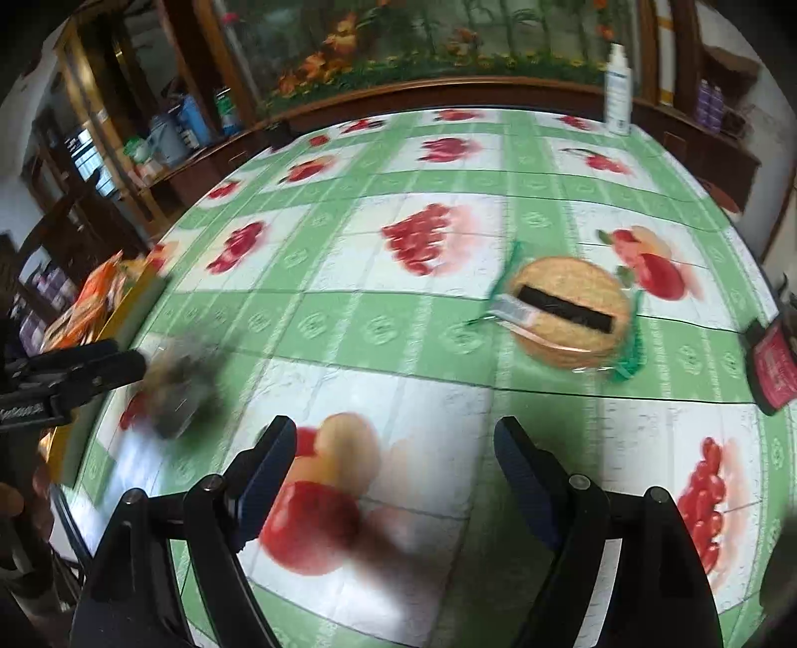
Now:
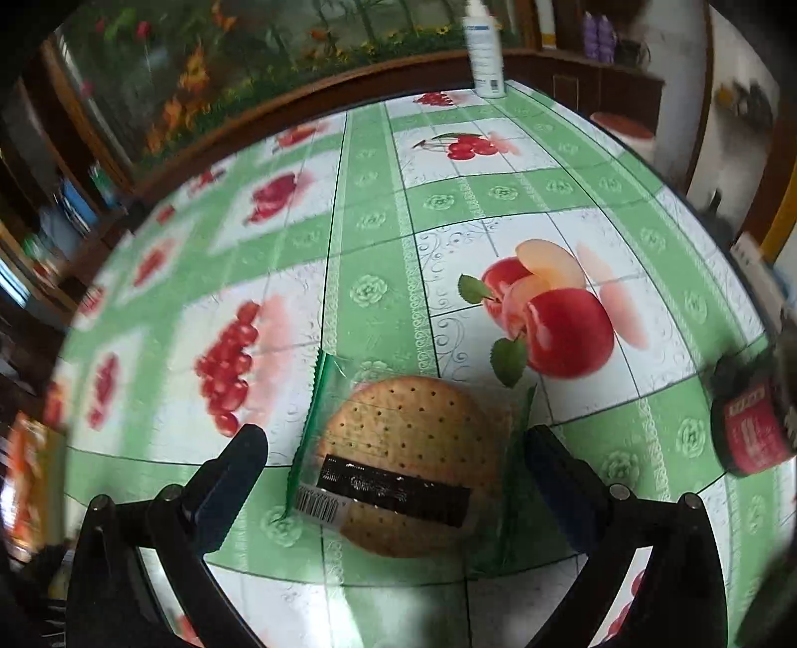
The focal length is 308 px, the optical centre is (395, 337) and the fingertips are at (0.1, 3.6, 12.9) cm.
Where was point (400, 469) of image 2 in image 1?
[572, 299]
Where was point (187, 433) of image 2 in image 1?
[366, 271]
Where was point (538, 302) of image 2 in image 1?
[644, 256]
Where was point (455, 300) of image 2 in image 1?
[593, 240]
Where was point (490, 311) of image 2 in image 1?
[615, 251]
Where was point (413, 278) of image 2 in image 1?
[566, 221]
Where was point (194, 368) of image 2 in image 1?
[378, 232]
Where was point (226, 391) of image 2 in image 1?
[417, 248]
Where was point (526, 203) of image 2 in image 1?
[639, 207]
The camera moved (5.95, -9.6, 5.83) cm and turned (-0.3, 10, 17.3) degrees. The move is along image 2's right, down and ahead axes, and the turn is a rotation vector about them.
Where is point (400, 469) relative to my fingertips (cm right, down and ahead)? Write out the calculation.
Same point in image 1: (572, 299)
Lens distortion: too large to triangulate
Depth ≈ 10.7 cm
Right of the camera ≈ 0.2 cm
Down from the camera ≈ 4.9 cm
Offset = (right, down, depth) - fingertips = (0.2, 4.9, 10.7) - (0.1, 3.6, 12.9) = (0.1, 1.3, -2.2) cm
Between the fingers? yes
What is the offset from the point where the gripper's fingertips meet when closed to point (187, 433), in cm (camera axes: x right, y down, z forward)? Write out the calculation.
Same point in image 1: (366, 271)
Lens distortion: too large to triangulate
Depth ≈ 15.7 cm
Right of the camera ≈ -13.3 cm
Down from the camera ≈ 6.2 cm
Offset = (right, down, depth) - fingertips = (-13.3, 6.2, 15.7) - (0.1, 3.6, 12.9) = (-13.4, 2.6, 2.8) cm
Between the fingers? no
